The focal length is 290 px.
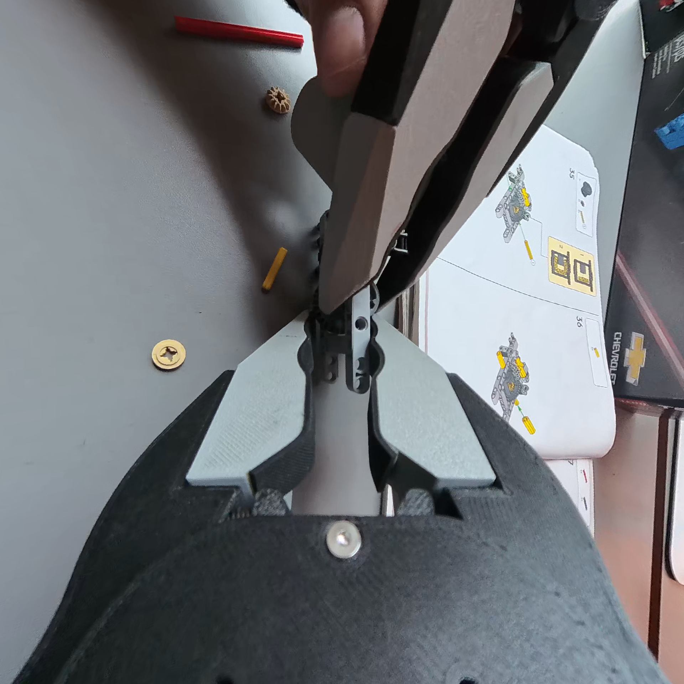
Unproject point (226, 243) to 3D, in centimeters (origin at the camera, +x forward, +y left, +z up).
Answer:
(14.0, 5.6, 4.8)

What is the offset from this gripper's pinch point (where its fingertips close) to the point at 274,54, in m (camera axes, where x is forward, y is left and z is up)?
(0.002, 0.036, 0.141)

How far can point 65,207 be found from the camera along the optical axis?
117mm

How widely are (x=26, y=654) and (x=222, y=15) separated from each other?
0.939ft

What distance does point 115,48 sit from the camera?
12.7cm

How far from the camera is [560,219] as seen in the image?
23.9 centimetres

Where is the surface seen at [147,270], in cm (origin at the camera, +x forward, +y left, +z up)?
(12.7, 8.6, 3.2)

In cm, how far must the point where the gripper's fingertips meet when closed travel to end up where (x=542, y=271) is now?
17.7

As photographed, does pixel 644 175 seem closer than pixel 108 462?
No

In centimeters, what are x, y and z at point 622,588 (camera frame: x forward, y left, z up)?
(24.2, -23.7, -20.8)

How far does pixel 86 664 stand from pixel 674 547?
17.66 inches

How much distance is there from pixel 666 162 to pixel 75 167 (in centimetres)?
43.9

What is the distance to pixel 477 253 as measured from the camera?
0.645 ft

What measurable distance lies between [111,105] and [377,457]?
0.590 ft

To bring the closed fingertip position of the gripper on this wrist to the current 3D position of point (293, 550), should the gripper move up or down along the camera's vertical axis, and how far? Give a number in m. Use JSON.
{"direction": "down", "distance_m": 0.049}

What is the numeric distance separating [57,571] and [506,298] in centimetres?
27.1

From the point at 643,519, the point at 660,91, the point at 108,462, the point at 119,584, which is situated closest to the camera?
the point at 119,584

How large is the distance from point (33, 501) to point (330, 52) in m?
0.179

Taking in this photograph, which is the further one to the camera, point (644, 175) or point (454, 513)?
point (644, 175)

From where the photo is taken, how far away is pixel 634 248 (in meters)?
0.259

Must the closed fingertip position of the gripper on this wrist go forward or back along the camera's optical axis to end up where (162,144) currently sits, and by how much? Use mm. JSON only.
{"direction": "back", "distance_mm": 21}

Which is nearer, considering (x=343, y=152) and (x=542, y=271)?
(x=343, y=152)

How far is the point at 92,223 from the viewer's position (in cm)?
12.0

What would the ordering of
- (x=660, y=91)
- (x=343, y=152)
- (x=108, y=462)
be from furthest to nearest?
(x=660, y=91)
(x=108, y=462)
(x=343, y=152)

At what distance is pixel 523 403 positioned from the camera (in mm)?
197

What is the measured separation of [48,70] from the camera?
0.385ft

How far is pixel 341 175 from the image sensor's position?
0.082m
